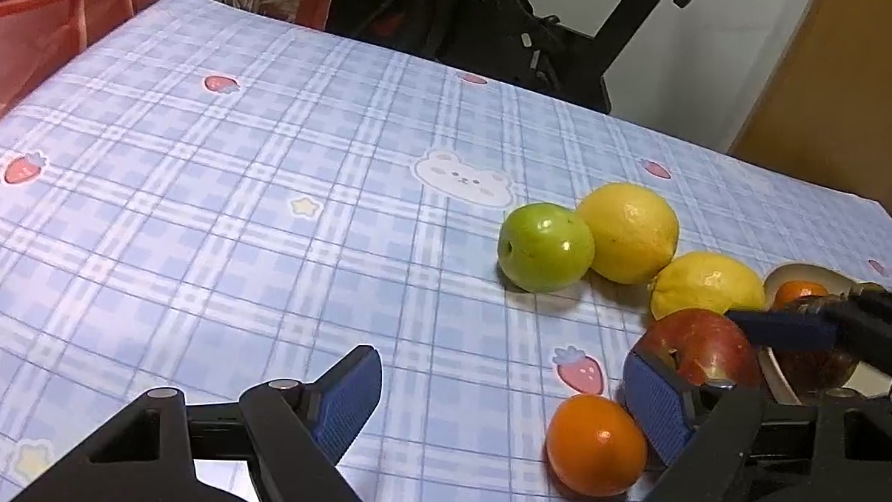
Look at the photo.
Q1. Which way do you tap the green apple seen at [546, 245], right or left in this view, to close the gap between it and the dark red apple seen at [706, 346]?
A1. right

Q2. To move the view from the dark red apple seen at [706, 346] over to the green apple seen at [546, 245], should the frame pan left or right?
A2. left

